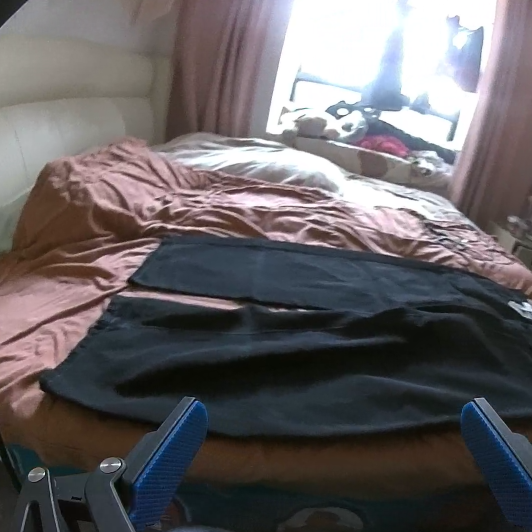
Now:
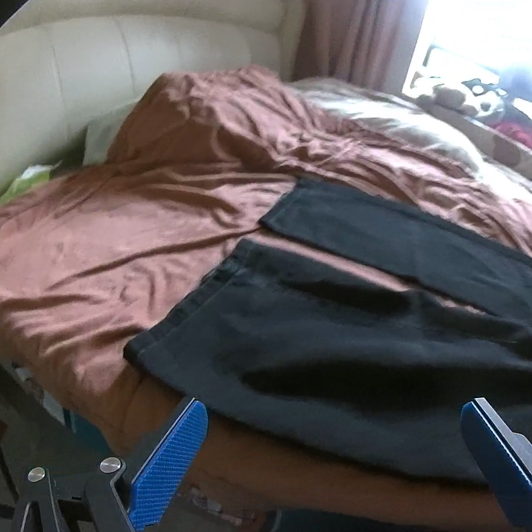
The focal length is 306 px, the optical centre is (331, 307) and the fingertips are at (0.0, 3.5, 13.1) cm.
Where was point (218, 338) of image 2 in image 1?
[98, 366]
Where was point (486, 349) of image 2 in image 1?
[307, 337]
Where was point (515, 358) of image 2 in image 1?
[341, 339]
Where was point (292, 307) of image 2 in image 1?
[149, 337]
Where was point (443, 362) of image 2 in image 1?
[260, 352]
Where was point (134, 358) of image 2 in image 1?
[45, 386]
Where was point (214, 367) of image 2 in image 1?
[96, 384]
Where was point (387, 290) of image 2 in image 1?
[222, 312]
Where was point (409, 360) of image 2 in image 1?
[231, 356]
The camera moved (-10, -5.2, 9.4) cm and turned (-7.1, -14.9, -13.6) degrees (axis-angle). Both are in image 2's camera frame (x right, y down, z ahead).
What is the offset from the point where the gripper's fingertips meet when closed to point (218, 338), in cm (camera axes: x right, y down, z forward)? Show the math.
Same point in image 1: (98, 366)
Lens distortion: significant, but it mostly cancels in the depth
With the camera's turn undone = (98, 366) rotated by (7.1, 14.9, 13.6) degrees = (203, 283)
Disparity in y = 283 - 338 = -55 px
Pixels from centre = 283 - 307 = -24 px
Depth = (focal length * move down - pixels from centre * move ahead) / disparity = (306 * (-5.2) - (-24) * 9.4) / (-55) = (-1591.2 - (-225.6)) / (-55) = -1365.6 / (-55) = 24.8 cm
Right of the camera ~ -9.6 cm
Down from the camera ~ 2.7 cm
From the fingertips = (right, down, depth) - fingertips = (-9.6, 2.7, 24.8) - (0.0, 3.5, 13.1) = (-9.6, -0.8, 11.7) cm
If I closed now, would that point be between the fingertips? no
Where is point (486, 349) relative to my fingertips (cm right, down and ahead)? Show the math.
Same point in image 1: (307, 337)
Lens distortion: too large to triangulate
Depth by eye ~ 30.4 cm
Right of the camera ~ 17.1 cm
Down from the camera ~ 4.6 cm
From the fingertips = (right, down, depth) - fingertips = (17.1, 4.6, 30.4) - (0.0, 3.5, 13.1) = (17.1, 1.1, 17.3) cm
If I closed now, would that point be between the fingertips? no
